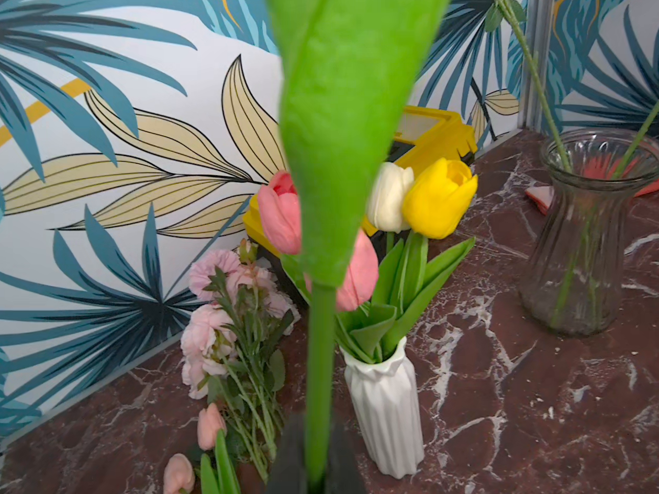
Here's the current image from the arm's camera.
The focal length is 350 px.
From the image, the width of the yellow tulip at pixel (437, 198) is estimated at 3.2 centimetres.
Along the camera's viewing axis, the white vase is 28.0 centimetres out.
